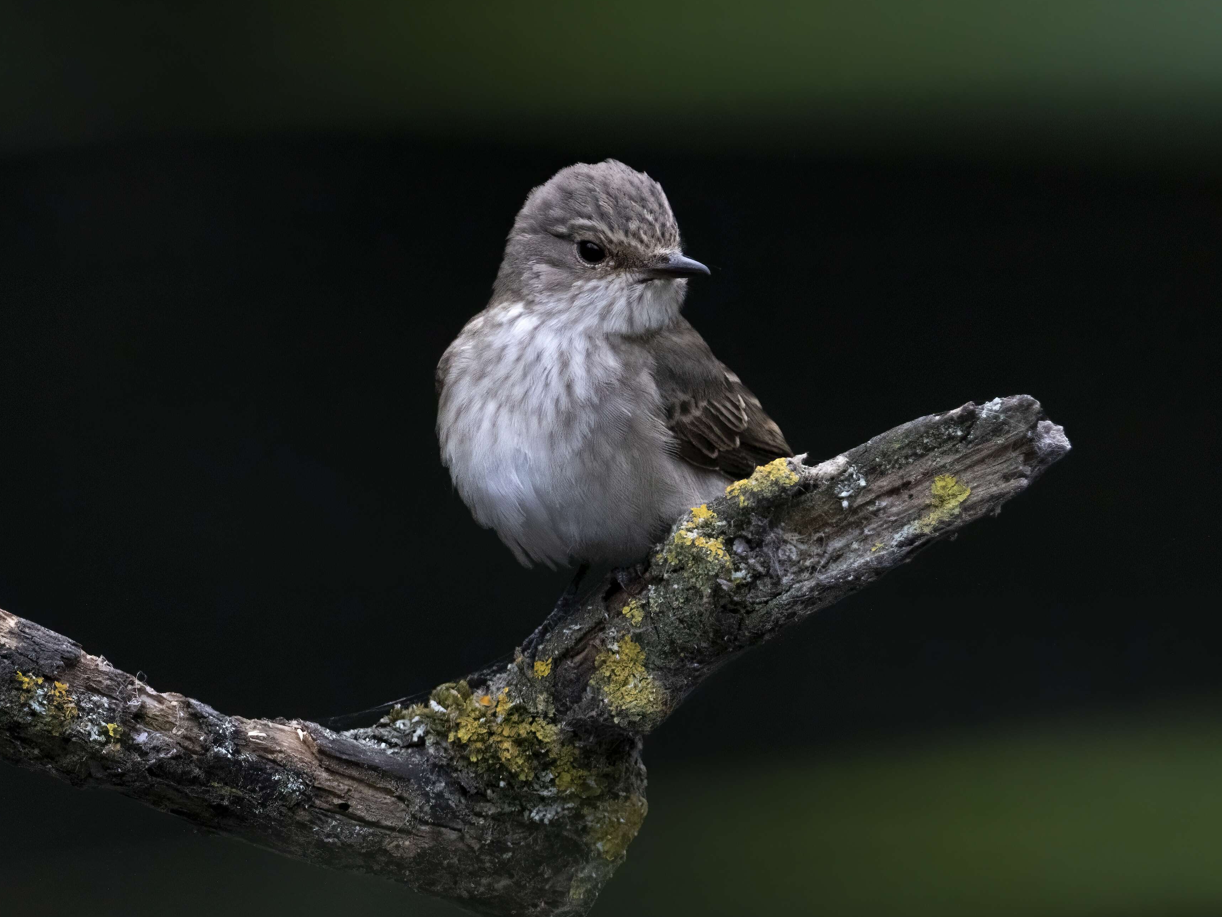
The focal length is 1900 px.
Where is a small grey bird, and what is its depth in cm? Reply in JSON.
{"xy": [592, 382], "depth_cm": 34.2}
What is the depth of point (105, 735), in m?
0.285
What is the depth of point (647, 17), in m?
0.458
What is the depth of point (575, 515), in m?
0.338
